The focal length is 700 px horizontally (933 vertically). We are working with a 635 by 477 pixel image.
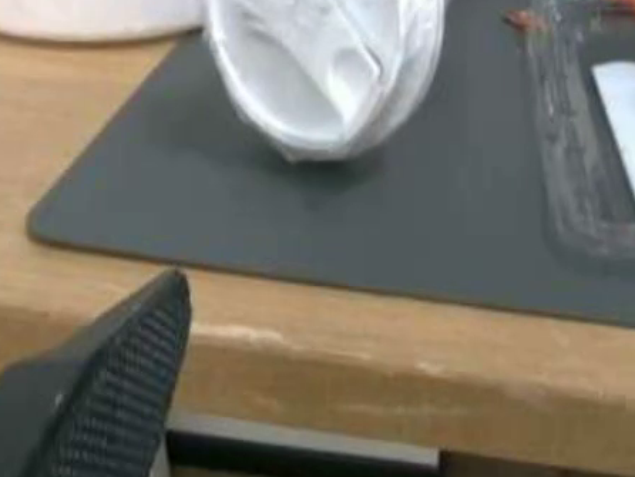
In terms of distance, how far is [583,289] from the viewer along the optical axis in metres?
0.213

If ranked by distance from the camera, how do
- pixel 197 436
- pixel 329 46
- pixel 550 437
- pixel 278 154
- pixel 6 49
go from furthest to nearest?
pixel 197 436
pixel 6 49
pixel 278 154
pixel 329 46
pixel 550 437

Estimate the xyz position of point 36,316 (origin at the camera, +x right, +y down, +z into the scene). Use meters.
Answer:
(-0.085, 0.018, 0.225)

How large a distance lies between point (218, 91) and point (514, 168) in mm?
137

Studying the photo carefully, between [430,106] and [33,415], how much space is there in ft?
0.802

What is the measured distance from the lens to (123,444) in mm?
99

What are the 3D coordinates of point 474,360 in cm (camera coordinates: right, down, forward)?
(4.6, 2.7, 19.6)

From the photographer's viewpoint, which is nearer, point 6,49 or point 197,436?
point 6,49

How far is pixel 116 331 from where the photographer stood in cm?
10.0

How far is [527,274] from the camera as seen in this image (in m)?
0.220

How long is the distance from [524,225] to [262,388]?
101 millimetres

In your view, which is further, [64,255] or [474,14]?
[474,14]

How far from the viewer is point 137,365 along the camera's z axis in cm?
10.3

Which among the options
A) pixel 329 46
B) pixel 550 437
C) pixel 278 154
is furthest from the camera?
pixel 278 154

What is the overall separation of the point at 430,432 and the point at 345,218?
0.226ft

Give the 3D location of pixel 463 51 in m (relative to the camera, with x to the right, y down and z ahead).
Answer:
(0.077, -0.074, 0.355)

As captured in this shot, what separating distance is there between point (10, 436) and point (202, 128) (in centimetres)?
21.7

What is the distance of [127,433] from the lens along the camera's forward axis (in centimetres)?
10.0

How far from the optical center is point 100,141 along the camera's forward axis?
292mm

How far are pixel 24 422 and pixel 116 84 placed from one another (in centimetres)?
26.2

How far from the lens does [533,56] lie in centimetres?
32.7

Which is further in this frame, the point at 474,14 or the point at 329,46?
the point at 474,14

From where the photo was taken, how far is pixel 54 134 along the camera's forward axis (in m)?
0.301
